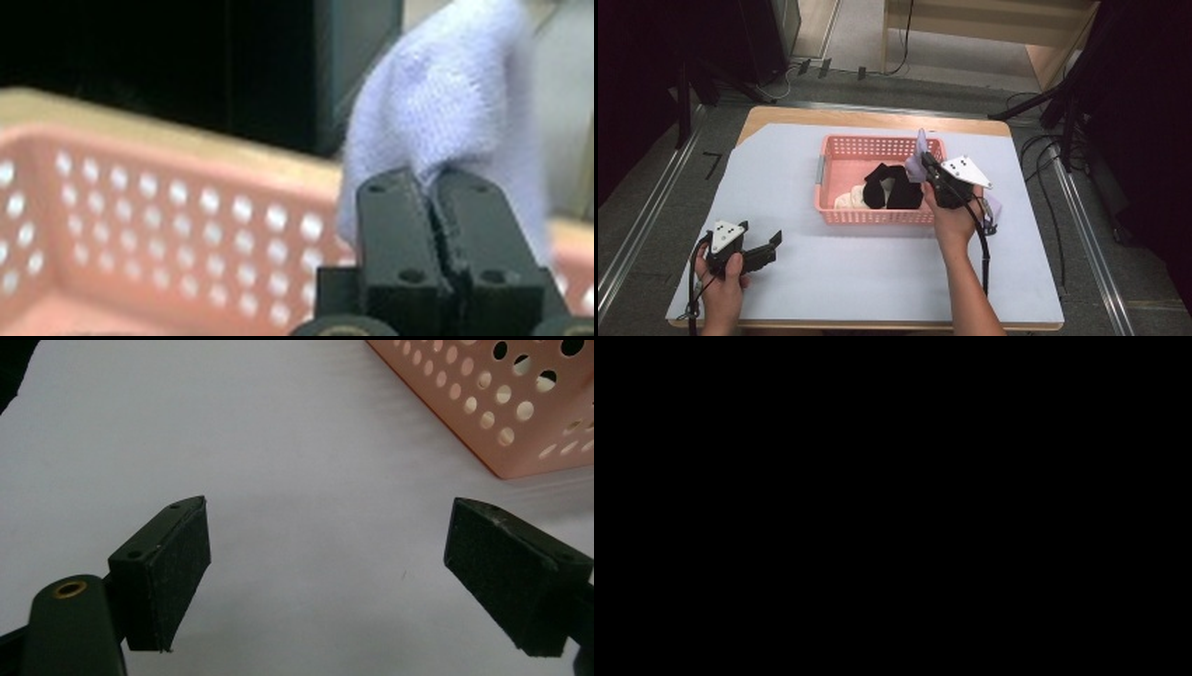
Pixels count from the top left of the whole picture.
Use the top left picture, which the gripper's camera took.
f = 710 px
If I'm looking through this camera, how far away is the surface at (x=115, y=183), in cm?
about 30.8 centimetres
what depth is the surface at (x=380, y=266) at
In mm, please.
about 84 millimetres
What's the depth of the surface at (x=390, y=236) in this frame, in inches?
about 3.6 inches
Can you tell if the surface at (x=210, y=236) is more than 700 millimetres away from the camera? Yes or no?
no
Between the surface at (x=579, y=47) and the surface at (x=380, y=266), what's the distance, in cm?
about 274.7 centimetres
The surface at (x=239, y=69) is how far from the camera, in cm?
about 148.0 centimetres
